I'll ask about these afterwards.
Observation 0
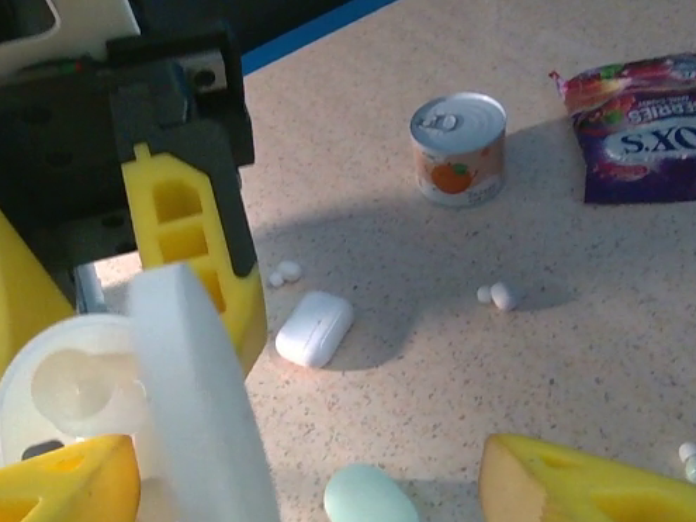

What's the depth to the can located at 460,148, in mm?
418

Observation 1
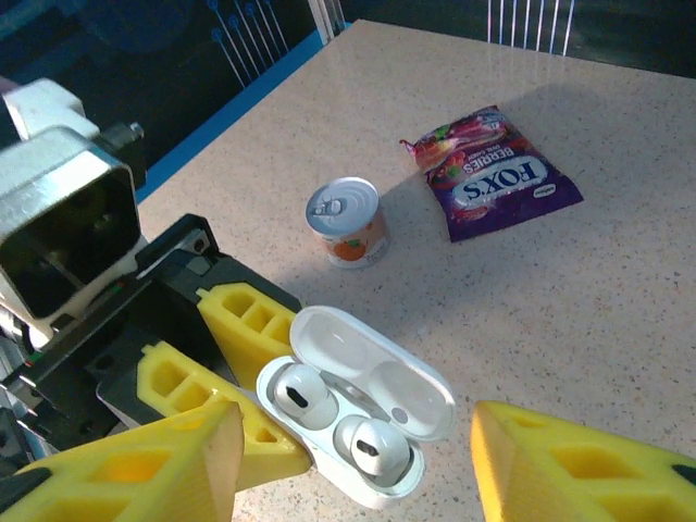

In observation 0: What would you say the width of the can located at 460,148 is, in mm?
69

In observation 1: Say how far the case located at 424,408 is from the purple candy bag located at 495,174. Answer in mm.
348

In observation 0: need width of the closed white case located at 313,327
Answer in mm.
42

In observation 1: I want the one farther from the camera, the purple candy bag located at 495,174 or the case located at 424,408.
purple candy bag

